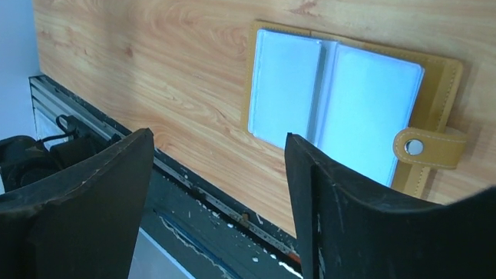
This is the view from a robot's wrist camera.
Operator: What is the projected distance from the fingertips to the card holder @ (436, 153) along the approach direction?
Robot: Roughly 0.014 m ahead of the tips.
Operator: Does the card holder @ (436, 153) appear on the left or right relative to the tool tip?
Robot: I'm going with right.
